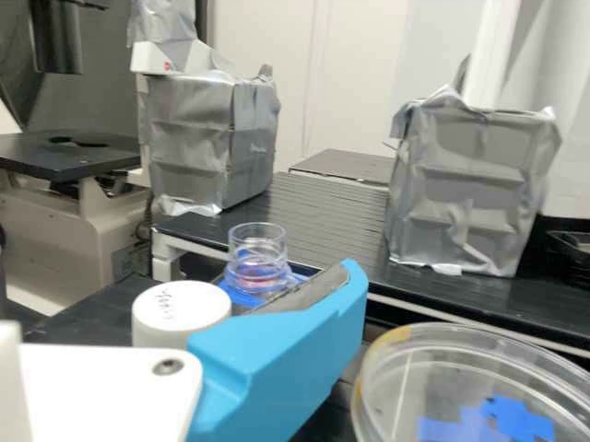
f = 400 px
[request] Give the depth of the bottle seen at (257,250) relative to the camera. Measure in mm. Answer in a sentence.
[reply] From where the picture was taken, the bottle seen at (257,250) is about 230 mm away.
[request] How far does the point at (368,151) lie from the point of view of this shot? Measure in mm. Tell me briefly.
[reply] The camera depth at the point at (368,151) is 1115 mm.
[request] How far away does the point at (497,68) sit from the point where this was shot? Measure in mm. Answer in a sentence.
[reply] In this image, the depth of the point at (497,68) is roughly 250 mm.
[request] Give me the range from the camera to the point at (508,393). Measure in mm. Answer in a sentence.
[reply] The range from the camera to the point at (508,393) is 145 mm.
[request] Which is the more distant of the point at (567,150) and the point at (349,133)? Answer in a sentence.
[reply] Of the two, the point at (567,150) and the point at (349,133), the farther is the point at (349,133).
[request] Hey, which is nearer the camera, the point at (307,164) or the point at (180,244)? Answer in a sentence.
[reply] Checking the point at (307,164) against the point at (180,244), the one with less depth is the point at (180,244).
